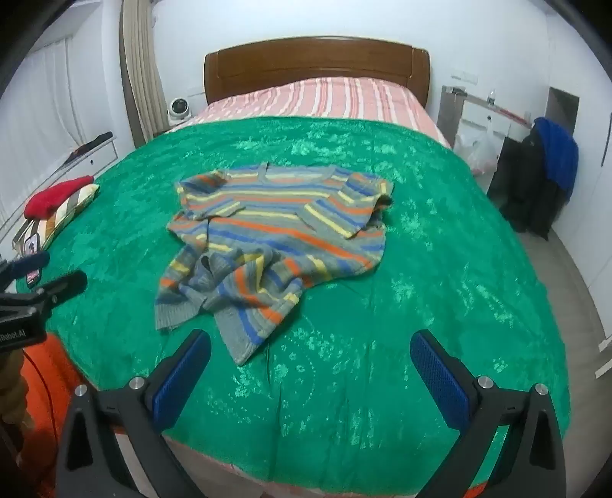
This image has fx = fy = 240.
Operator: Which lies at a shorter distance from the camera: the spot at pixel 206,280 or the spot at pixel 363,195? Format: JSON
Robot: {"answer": "spot at pixel 206,280"}
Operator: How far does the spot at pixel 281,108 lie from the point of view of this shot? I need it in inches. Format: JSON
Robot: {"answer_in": 48.3}
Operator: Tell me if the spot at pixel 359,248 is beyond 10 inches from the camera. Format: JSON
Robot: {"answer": true}
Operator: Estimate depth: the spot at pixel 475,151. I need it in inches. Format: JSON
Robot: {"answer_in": 46.4}
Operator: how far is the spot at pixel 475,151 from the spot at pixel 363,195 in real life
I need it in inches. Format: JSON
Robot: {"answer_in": 56.8}
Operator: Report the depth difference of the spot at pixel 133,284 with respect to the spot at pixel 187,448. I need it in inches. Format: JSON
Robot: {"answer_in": 5.3}
